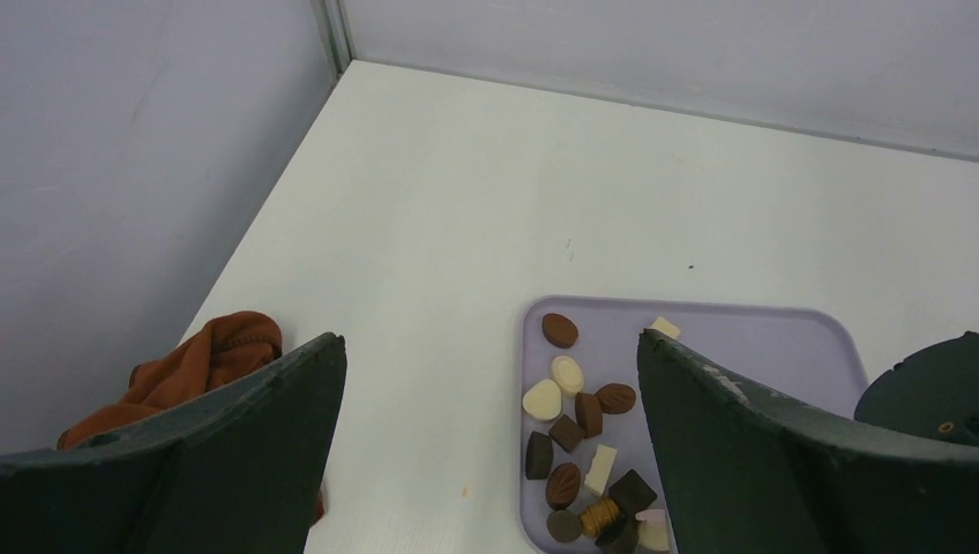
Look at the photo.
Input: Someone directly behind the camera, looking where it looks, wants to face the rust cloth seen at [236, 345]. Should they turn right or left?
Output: left
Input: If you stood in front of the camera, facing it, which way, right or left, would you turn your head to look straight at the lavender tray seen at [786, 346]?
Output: left
